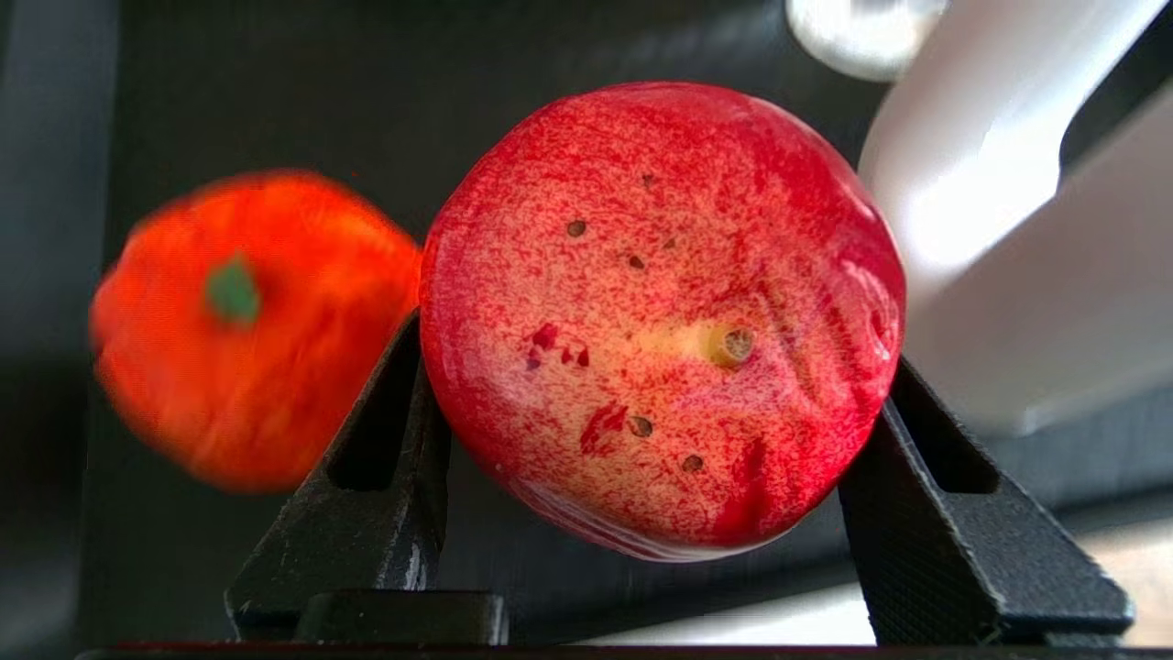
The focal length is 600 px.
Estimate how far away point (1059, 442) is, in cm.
15.9
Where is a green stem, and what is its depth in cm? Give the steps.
Location: (247, 320)
Opposite edges: (220, 266), (244, 326)
Apparent size = sqrt((244 - 220)^2 + (326 - 266)^2) = 65 px
True size ≈ 1.6 cm
Distance from the camera = focal length * true size / apparent size = 600 * 1.6 / 65 = 14.8 cm
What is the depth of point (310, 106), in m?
0.211
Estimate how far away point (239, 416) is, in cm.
13.9
